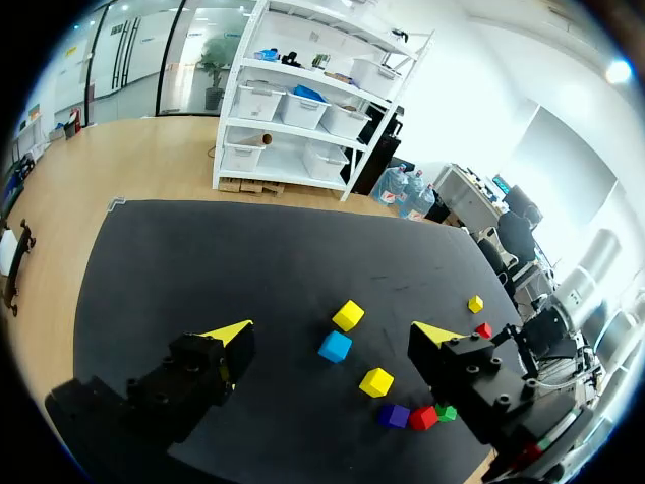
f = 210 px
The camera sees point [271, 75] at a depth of one hundred twenty-nine centimetres.
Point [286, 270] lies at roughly thirty-four centimetres from the camera.
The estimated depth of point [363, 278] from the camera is thirty-nine centimetres.
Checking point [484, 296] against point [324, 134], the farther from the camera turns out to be point [324, 134].
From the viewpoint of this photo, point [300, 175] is one hundred sixty-eight centimetres away.
